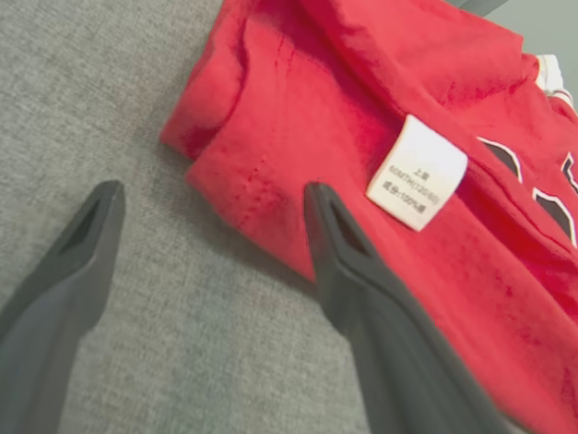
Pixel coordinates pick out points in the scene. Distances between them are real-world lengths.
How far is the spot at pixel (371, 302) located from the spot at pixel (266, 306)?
Approximately 4.9 cm.

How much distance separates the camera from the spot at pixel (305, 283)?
Approximately 13.4 cm.

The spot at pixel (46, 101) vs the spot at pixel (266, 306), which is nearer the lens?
The spot at pixel (46, 101).

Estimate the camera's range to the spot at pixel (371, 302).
Approximately 7.9 cm.

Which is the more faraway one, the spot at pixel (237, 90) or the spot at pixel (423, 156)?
The spot at pixel (423, 156).

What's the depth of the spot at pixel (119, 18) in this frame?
Approximately 12.1 cm.

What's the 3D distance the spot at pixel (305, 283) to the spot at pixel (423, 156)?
Approximately 5.6 cm.

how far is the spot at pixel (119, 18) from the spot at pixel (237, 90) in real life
Approximately 4.2 cm.

